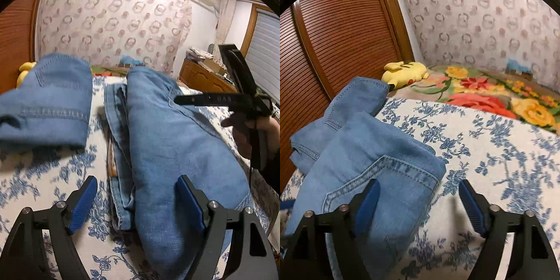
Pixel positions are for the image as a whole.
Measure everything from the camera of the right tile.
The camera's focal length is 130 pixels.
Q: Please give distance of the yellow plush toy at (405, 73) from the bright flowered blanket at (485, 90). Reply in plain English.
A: ~53.2 centimeters
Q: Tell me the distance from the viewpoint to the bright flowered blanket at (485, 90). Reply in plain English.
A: Maybe 74.0 centimeters.
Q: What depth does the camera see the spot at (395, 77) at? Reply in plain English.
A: It's roughly 77.2 centimeters from the lens.
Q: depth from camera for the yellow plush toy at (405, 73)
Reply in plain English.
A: 82.6 centimeters from the camera.
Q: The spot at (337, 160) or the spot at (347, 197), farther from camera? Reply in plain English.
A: It's the spot at (337, 160).
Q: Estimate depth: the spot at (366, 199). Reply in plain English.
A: It's 8.0 centimeters away.
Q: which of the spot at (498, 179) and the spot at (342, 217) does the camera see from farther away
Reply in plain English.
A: The spot at (498, 179) is the more distant one.
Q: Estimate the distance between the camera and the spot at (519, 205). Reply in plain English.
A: Maybe 9.2 centimeters.
